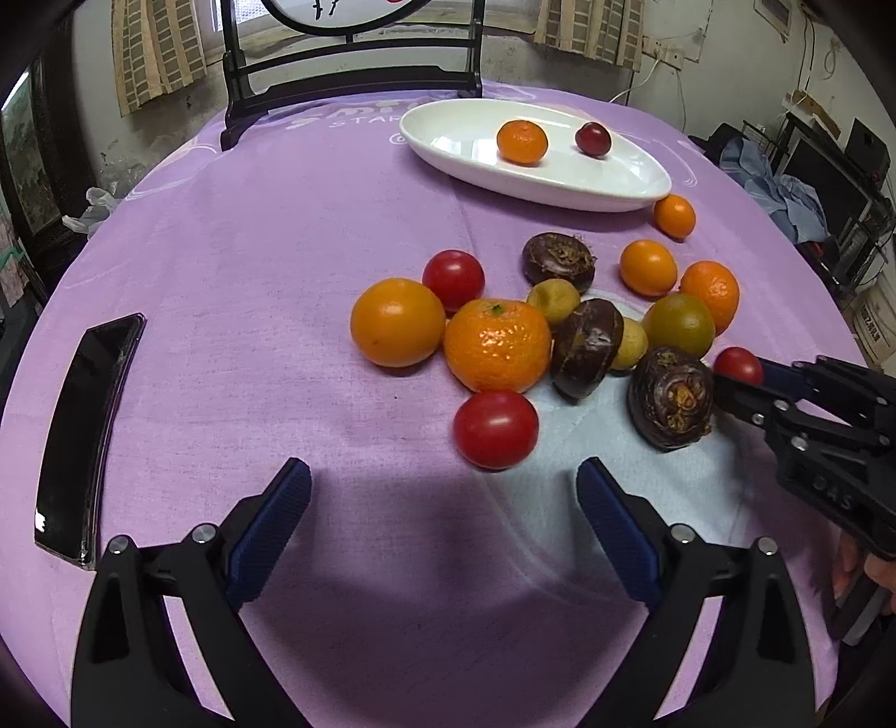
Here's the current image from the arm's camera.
Operator: Width across the tomato at (496, 425), please. Report lengths in mm.
Robot: 30
Operator: What's the camera depth reading for the white plate, in mm?
Robot: 286
